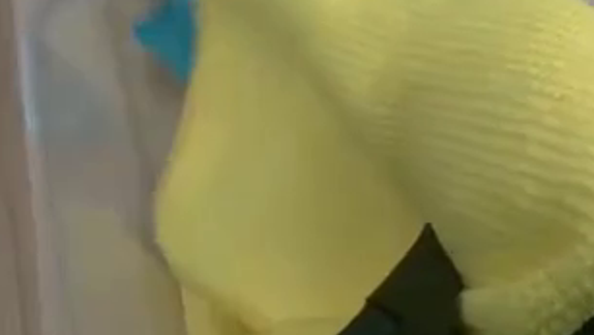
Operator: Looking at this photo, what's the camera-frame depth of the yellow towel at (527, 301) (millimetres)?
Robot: 73 millimetres.
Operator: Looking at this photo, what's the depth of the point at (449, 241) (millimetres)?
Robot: 91 millimetres.
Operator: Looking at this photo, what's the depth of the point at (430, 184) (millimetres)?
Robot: 94 millimetres.
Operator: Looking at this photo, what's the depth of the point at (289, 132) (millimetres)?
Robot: 140 millimetres.
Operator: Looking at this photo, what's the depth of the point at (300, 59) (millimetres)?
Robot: 124 millimetres.
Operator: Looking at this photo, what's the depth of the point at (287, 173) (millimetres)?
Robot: 143 millimetres.
